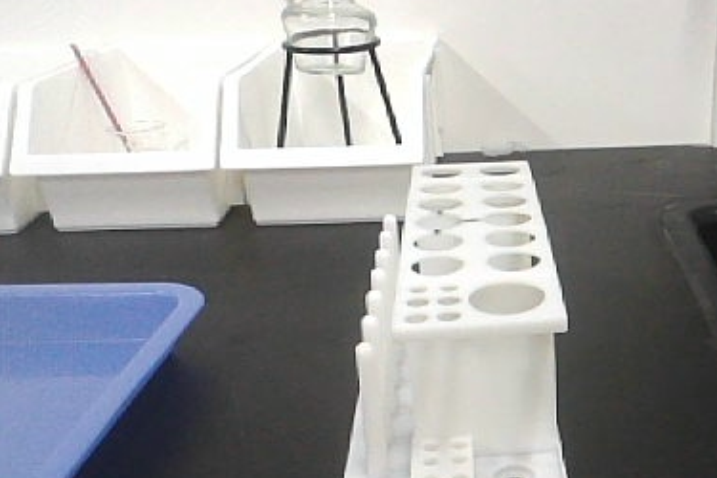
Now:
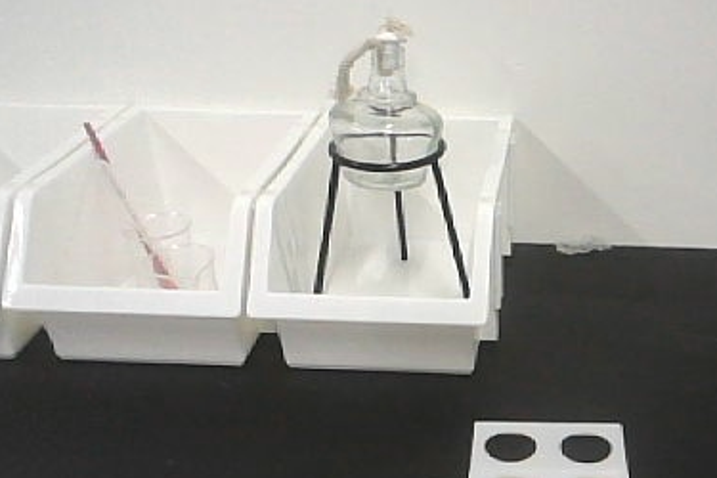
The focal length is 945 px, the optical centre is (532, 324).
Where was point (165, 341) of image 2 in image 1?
[150, 205]
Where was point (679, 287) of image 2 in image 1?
[587, 168]
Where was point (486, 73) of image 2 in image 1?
out of view
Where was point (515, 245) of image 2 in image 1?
[447, 152]
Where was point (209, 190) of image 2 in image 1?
[177, 117]
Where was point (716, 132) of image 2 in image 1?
[608, 42]
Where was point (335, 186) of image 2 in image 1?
[289, 73]
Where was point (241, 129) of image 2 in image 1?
[204, 59]
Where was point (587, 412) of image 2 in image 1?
hidden
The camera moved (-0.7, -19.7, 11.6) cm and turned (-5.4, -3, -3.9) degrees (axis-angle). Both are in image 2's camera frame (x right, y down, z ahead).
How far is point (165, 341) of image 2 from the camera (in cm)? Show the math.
In image 1: (150, 205)
Lens distortion: small
With the camera's turn undone = (150, 205) rotated by (5.4, 3, 3.9) degrees = (212, 92)
Disparity in y = 92 - 341 = -249 px
Pixels from centre = 92 - 324 = -232 px
Depth = (focal length * move down - pixels from centre * move ahead) / disparity = (945 * (-19.7) - (-232) * 11.6) / (-249) = (-18616.5 - (-2691.2)) / (-249) = -15925.3 / (-249) = 64.0 cm
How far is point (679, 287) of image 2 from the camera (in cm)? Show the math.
In image 1: (587, 168)
Lens distortion: small
With the camera's turn undone = (587, 168) rotated by (5.4, 3, 3.9) degrees = (652, 80)
Disparity in y = 80 - 287 = -207 px
Pixels from centre = 80 - 324 = -244 px
Depth = (focal length * move down - pixels from centre * move ahead) / disparity = (945 * (-19.7) - (-244) * 11.6) / (-207) = (-18616.5 - (-2830.4)) / (-207) = -15786.1 / (-207) = 76.3 cm
